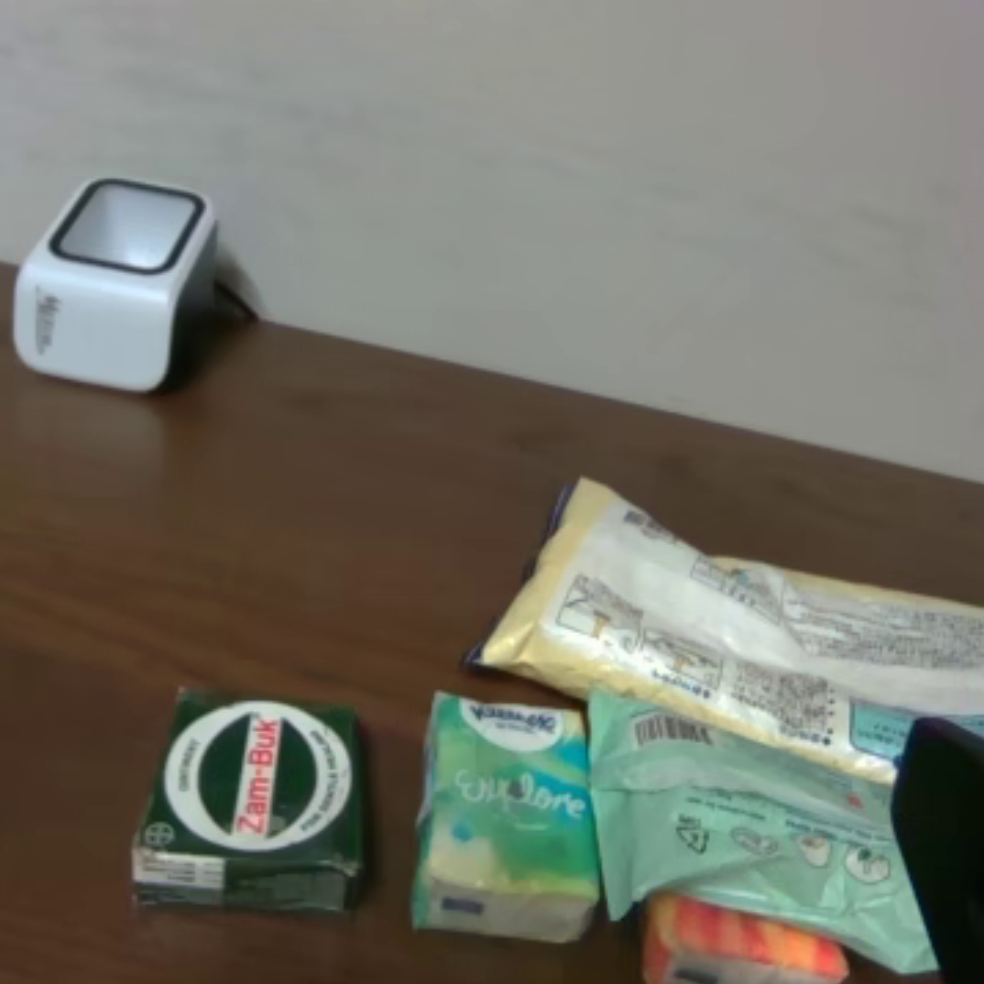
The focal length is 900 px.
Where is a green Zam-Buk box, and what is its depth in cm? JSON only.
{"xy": [251, 834], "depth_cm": 24.7}
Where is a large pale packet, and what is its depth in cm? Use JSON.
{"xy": [795, 658], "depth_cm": 34.3}
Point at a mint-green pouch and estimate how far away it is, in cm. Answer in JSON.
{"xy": [735, 823], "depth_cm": 24.3}
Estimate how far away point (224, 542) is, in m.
0.399
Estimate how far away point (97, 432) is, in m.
0.461
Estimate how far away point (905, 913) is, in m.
0.237
